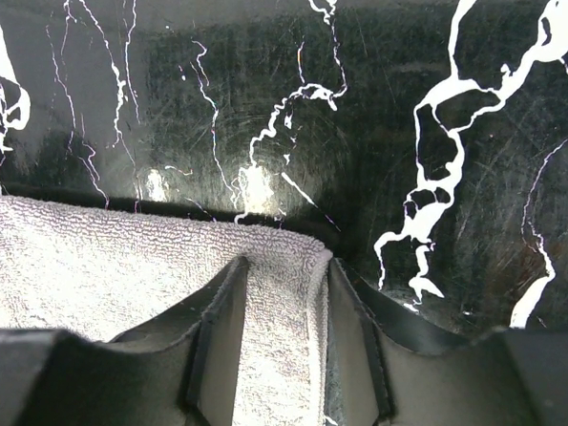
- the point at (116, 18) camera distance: 14.9 cm
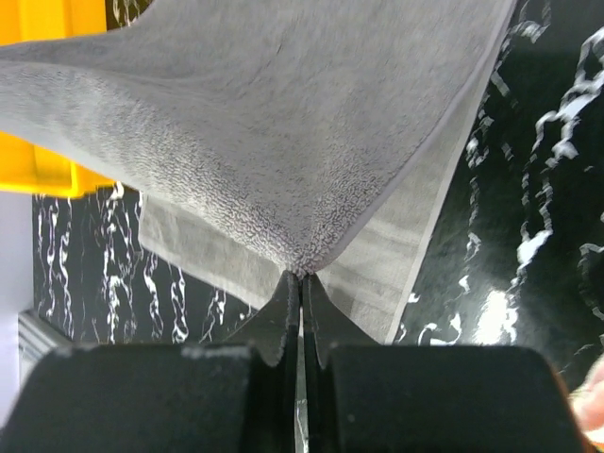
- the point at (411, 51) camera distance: 27.4 cm
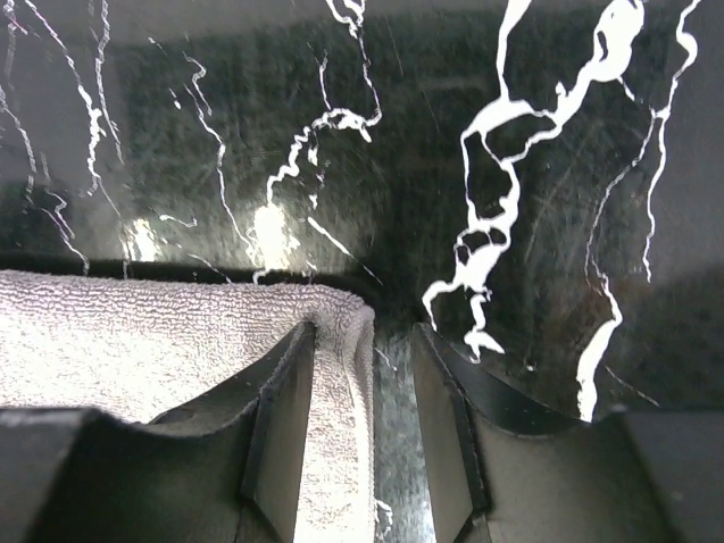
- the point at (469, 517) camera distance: 6.9 cm
